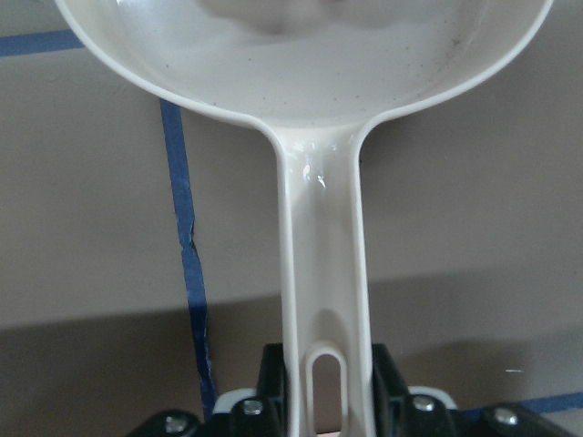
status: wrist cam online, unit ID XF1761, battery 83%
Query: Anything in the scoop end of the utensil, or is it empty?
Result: Looks empty
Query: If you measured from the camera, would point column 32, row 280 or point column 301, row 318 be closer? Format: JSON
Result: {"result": "point column 301, row 318"}
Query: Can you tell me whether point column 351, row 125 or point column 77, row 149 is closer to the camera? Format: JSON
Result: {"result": "point column 351, row 125"}
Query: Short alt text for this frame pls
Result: White spoon above taped grey surface
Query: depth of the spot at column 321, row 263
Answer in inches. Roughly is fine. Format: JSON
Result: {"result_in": 6}
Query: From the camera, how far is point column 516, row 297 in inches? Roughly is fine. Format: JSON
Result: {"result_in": 9}
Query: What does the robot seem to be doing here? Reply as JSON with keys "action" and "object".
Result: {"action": "gripping or holding", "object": "white spoon"}
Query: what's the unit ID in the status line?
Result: The unit ID is XF1761.
